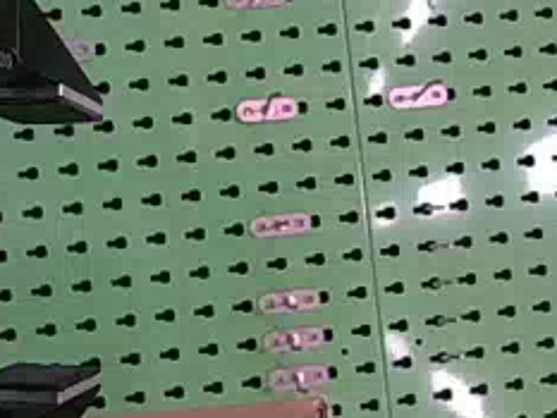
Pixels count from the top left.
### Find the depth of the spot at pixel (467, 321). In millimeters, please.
649mm

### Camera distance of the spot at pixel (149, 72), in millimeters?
674mm

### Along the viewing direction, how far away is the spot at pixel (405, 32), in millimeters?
673mm

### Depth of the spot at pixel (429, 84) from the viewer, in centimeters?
66.9cm

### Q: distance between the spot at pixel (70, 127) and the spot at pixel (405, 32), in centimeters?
44.4cm

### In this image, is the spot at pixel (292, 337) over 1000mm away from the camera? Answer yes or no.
No

